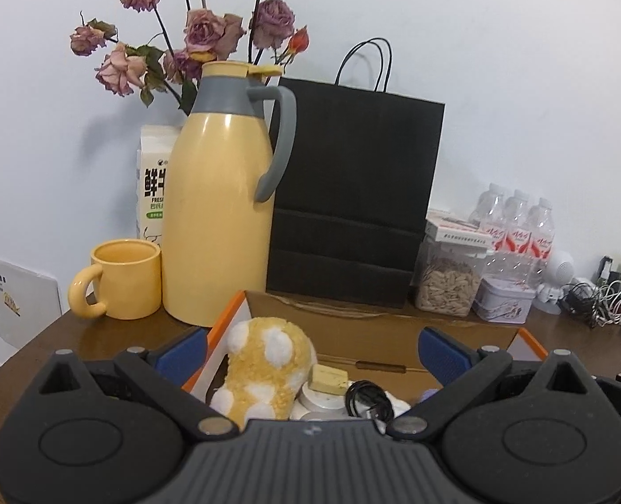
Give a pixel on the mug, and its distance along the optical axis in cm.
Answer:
[124,277], 34.7 cm

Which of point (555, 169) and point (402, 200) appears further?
point (555, 169)

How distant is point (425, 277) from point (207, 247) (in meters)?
0.334

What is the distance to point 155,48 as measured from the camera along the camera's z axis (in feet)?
1.318

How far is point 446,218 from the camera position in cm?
51.6

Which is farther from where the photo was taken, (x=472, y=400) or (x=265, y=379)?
(x=265, y=379)

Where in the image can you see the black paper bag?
(351,200)

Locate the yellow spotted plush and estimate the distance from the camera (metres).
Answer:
[267, 370], 0.212 metres

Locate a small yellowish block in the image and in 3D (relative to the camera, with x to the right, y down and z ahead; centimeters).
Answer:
(328, 378), at (1.5, 10.3, 25.8)

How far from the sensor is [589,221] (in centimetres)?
57.1

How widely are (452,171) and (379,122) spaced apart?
8.12 inches

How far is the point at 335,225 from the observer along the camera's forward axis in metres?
0.497

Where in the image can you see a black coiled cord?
(367, 399)

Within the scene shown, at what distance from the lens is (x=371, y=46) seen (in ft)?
1.666

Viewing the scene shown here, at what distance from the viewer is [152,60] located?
41.3 cm

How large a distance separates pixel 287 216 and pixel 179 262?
189mm

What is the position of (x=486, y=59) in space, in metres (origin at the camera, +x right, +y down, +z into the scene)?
(0.340, -0.371, 0.496)

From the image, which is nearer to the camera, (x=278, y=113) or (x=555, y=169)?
(x=278, y=113)

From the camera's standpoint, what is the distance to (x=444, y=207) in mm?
590

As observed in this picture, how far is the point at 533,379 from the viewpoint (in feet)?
0.227

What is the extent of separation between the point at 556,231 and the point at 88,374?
2.613 ft

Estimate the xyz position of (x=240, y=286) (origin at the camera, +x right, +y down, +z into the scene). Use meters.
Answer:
(-0.083, 0.040, 0.384)

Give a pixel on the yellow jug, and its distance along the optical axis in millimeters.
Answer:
(222, 218), 350 millimeters
